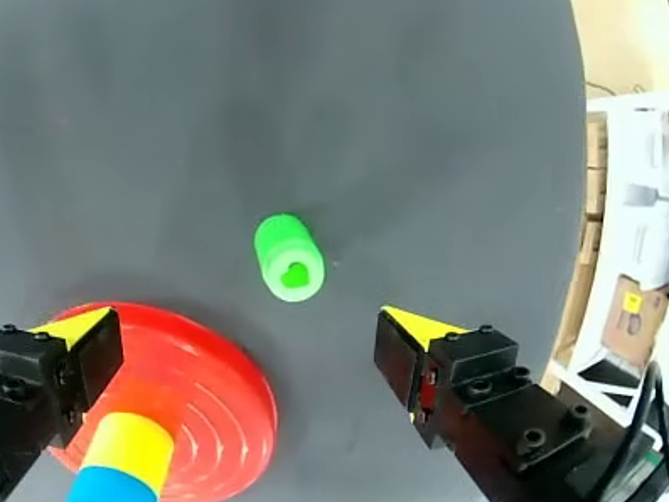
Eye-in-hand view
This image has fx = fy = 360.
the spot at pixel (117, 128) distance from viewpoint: 14.8 cm
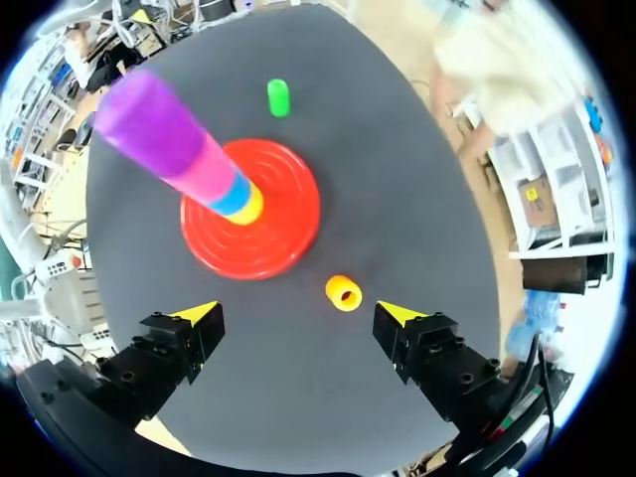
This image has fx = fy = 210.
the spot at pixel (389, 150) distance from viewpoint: 25.3 cm
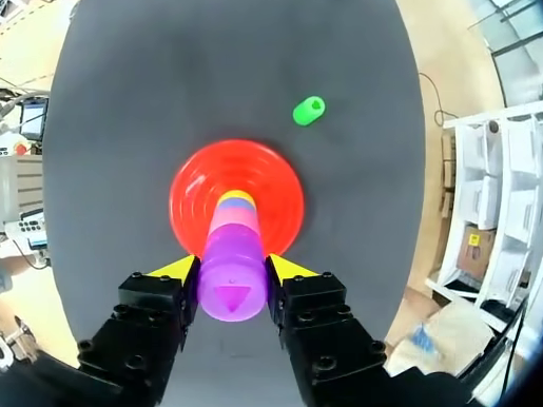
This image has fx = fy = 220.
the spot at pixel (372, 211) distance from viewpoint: 31.4 cm
